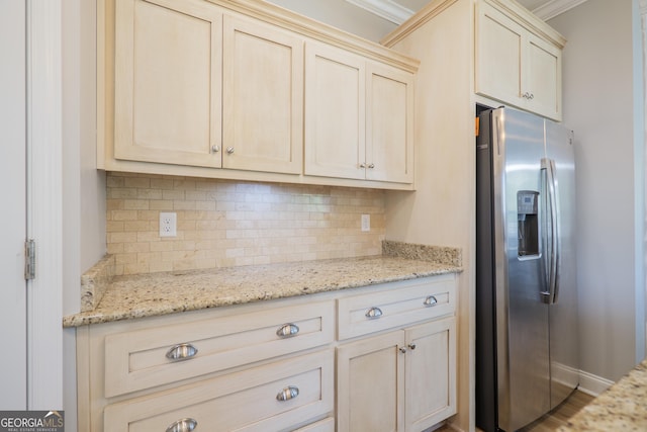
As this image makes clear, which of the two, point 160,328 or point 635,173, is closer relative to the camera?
point 160,328

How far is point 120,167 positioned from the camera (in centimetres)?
123

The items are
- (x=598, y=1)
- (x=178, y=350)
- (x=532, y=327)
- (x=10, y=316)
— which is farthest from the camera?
(x=598, y=1)

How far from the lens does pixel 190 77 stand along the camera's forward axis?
134 cm

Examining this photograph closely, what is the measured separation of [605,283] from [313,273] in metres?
2.09

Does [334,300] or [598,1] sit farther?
[598,1]

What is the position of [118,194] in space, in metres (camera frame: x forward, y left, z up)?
(1.46, 0.98, 0.10)

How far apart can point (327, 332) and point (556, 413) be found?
70.3 inches

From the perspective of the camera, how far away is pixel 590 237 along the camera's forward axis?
7.15ft

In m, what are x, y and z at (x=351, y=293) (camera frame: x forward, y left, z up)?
(1.39, -0.13, -0.36)

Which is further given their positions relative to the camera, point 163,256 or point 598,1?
point 598,1

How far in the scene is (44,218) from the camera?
2.76ft

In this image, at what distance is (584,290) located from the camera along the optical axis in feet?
7.26

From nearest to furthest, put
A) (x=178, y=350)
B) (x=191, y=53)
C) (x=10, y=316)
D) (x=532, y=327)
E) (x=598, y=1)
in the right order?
(x=10, y=316)
(x=178, y=350)
(x=191, y=53)
(x=532, y=327)
(x=598, y=1)

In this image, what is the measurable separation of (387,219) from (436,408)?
1.24 meters

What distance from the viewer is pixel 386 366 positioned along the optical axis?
1.48 m

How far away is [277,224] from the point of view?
1.89 m

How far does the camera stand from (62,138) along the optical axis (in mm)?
868

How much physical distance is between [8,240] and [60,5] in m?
0.67

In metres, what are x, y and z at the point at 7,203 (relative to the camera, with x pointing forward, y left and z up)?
(0.81, 0.85, 0.03)

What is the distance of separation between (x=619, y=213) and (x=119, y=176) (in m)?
3.05

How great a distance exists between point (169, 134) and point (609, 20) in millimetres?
2925

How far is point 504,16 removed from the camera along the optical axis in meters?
1.84
